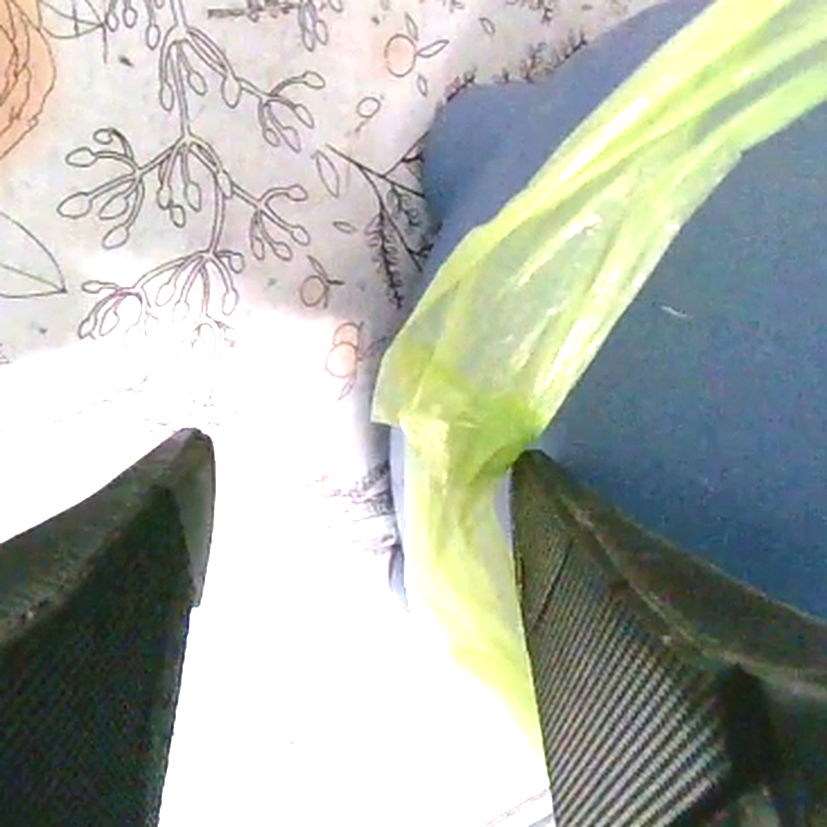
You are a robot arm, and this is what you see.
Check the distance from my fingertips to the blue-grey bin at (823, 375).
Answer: ~72 millimetres.
